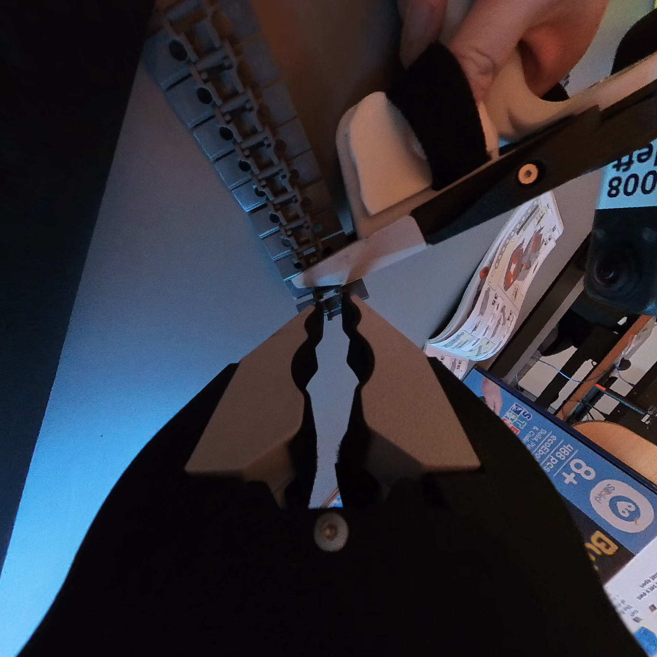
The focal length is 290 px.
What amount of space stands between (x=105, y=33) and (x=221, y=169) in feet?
0.152

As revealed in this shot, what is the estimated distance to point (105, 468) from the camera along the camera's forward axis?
16.8cm

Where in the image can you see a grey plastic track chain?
[250, 154]

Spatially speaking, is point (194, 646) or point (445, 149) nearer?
point (194, 646)

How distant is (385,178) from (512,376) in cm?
58.6

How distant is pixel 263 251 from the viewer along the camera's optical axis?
0.498 feet

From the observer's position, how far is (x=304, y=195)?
13.1cm

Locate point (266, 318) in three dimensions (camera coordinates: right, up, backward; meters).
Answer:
(-0.037, 0.006, -0.175)

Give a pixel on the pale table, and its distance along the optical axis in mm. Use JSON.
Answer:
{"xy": [167, 280], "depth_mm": 134}

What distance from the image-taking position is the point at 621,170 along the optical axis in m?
0.130

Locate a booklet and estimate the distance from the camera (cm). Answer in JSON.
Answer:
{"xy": [509, 276], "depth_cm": 30.7}

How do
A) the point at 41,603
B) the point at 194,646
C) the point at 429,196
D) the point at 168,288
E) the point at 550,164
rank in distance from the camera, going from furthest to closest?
the point at 41,603 > the point at 168,288 > the point at 429,196 > the point at 550,164 > the point at 194,646

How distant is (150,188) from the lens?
113 millimetres

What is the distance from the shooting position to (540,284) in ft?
1.289

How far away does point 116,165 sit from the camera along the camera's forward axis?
10.5 centimetres

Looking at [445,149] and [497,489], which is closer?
[497,489]

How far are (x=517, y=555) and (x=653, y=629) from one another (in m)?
0.574

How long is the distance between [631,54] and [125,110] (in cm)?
19.4

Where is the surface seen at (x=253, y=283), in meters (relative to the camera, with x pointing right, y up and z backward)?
(-0.040, 0.024, -0.158)

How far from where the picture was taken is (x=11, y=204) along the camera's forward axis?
3.23 inches
